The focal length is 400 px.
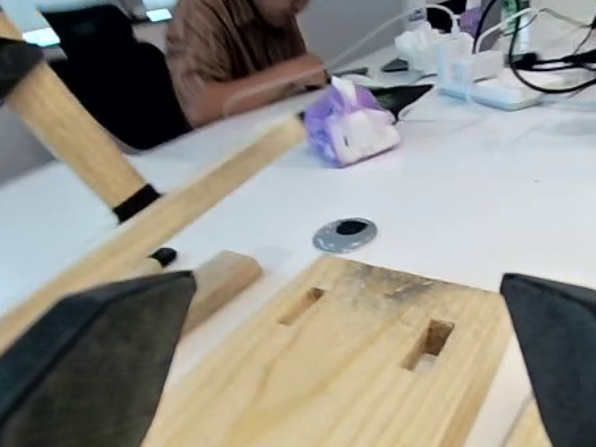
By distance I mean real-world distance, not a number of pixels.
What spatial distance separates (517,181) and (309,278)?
23.1cm

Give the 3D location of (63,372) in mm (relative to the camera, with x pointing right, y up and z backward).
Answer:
(-31, -20, -54)

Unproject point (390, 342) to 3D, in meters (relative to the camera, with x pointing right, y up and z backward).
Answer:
(0.047, -0.060, -0.194)

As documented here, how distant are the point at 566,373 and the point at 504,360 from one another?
147 millimetres

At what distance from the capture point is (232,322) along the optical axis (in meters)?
0.283

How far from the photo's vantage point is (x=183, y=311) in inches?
3.43

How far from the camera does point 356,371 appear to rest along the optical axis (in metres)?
0.184

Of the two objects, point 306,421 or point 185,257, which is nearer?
point 306,421

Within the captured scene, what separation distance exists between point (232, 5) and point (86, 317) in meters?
1.094

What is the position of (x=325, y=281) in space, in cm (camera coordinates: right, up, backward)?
(1.8, -3.8, -25.7)

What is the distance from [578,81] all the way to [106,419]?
704 mm

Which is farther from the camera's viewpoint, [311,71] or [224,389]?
[311,71]

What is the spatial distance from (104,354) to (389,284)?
19.4cm

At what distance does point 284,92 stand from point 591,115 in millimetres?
648

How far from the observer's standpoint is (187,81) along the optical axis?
953 millimetres

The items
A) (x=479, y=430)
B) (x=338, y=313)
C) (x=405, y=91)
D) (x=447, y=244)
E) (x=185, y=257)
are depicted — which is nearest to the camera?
(x=479, y=430)

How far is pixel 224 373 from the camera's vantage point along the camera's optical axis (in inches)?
8.23

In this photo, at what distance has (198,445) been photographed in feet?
0.573

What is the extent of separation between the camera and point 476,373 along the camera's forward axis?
171 millimetres

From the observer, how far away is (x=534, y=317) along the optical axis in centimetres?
7.7

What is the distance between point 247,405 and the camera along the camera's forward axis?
0.186m

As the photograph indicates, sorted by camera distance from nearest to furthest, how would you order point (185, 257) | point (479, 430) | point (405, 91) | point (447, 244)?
point (479, 430)
point (447, 244)
point (185, 257)
point (405, 91)
